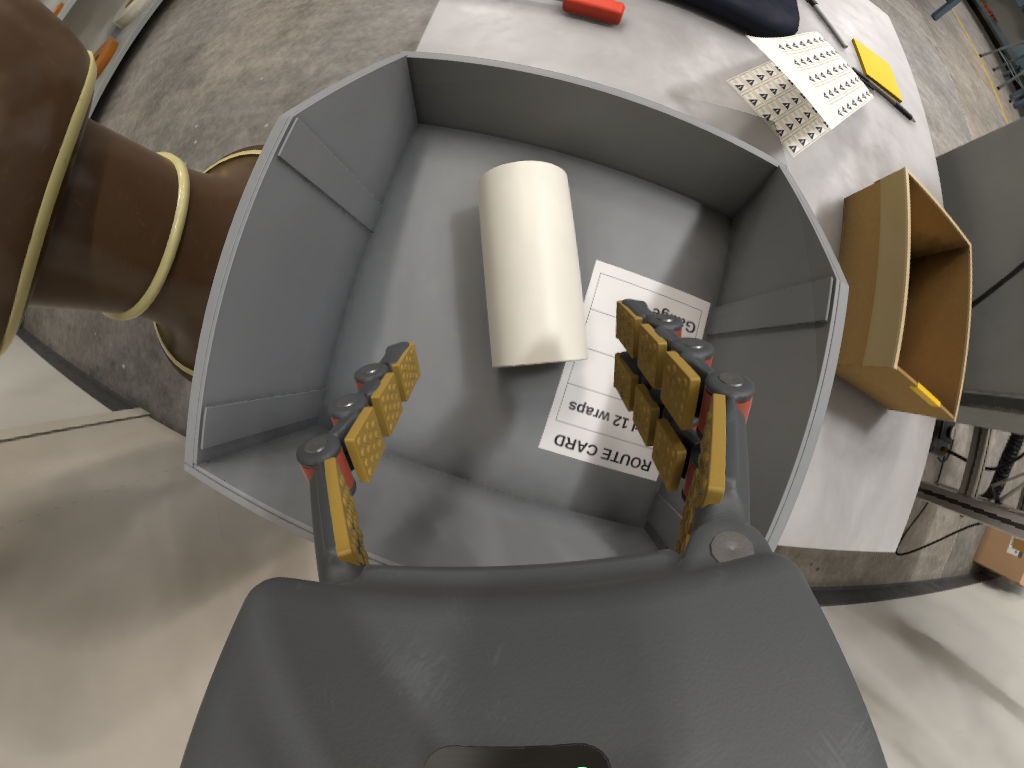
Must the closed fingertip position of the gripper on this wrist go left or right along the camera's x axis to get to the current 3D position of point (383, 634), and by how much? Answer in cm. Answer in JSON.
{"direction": "left", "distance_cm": 1.8}

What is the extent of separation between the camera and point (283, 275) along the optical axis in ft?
0.64

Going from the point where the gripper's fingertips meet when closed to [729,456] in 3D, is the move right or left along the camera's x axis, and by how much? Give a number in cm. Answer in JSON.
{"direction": "right", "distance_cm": 4.3}

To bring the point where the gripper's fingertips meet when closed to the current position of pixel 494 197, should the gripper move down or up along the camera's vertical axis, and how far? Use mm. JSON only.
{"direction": "up", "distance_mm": 109}

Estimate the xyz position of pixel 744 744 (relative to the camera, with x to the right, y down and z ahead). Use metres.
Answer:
(0.025, 0.038, 0.023)

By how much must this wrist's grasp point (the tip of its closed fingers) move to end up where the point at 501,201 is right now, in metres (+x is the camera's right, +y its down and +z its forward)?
(-0.008, -0.105, 0.055)

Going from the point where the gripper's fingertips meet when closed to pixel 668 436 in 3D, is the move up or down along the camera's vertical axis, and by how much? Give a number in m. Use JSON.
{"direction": "down", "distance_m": 0.026}

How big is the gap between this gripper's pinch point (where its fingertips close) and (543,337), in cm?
6.1

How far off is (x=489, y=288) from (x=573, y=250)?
0.06 m

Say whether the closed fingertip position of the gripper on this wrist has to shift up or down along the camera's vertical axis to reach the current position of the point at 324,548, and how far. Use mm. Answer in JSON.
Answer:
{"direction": "down", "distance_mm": 46}

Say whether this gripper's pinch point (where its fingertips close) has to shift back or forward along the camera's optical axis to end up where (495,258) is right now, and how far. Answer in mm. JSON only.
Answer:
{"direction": "forward", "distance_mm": 63}

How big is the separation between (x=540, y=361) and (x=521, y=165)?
0.12 metres

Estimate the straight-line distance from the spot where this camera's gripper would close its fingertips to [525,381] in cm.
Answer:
12.1

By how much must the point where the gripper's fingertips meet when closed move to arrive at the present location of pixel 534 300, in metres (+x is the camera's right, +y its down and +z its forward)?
(0.011, -0.040, 0.055)

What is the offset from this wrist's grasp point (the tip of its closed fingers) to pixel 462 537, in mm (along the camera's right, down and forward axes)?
(-29, 92, 30)

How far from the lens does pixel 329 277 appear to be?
0.25 m

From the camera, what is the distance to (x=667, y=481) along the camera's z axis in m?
0.12

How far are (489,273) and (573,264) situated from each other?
53mm

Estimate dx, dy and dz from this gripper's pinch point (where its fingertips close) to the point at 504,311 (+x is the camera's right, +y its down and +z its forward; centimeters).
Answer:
(-0.6, -3.5, 6.2)

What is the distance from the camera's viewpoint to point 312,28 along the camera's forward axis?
0.69 metres
